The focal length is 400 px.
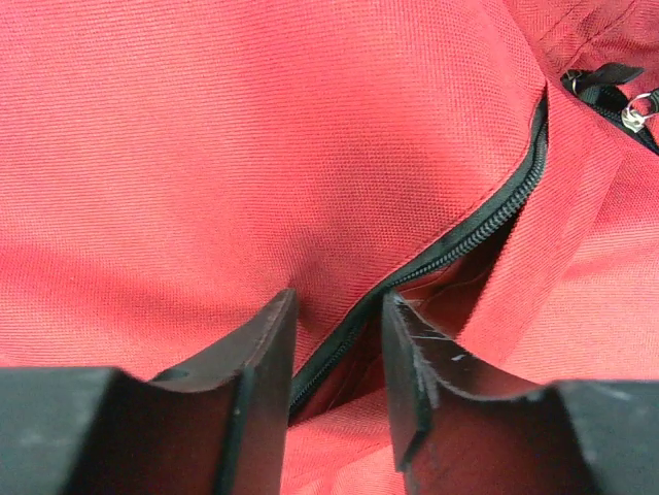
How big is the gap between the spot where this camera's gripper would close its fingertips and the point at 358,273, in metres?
0.02

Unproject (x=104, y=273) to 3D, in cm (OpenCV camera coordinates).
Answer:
(-8.0, 0.9, 13.9)

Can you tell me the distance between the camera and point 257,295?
0.14 meters

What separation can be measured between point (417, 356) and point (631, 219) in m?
0.12

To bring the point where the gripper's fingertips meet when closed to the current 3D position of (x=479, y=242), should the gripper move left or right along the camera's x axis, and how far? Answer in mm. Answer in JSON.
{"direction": "right", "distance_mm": 43}

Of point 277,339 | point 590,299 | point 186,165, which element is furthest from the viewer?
point 590,299

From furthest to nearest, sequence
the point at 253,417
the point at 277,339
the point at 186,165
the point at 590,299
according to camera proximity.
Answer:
the point at 590,299 > the point at 186,165 > the point at 277,339 > the point at 253,417

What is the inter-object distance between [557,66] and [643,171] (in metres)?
0.05

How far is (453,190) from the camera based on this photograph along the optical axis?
11.9cm

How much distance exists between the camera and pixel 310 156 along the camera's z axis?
123mm

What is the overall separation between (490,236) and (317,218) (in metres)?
0.06

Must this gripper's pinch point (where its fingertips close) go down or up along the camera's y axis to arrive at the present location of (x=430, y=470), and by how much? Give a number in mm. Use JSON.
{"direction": "down", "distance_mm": 21}

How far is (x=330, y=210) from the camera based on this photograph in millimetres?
127

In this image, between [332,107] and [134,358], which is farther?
[134,358]

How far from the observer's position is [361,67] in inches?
4.58

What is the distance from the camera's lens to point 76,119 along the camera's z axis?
125 millimetres

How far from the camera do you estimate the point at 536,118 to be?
0.12 metres

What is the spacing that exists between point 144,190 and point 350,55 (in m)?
0.08

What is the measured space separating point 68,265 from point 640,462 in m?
0.16

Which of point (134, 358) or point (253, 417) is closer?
point (253, 417)

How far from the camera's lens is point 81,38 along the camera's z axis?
120 mm

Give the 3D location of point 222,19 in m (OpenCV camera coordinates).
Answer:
(-0.032, -0.065, 0.113)

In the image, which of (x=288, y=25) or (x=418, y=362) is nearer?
(x=418, y=362)

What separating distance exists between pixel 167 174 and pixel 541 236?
12.0 centimetres

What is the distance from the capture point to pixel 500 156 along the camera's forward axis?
0.381 ft

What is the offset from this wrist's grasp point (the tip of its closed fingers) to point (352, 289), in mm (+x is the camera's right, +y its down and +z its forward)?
(5, -6, -16)

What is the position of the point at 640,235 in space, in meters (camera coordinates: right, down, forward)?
(0.119, -0.005, 0.154)
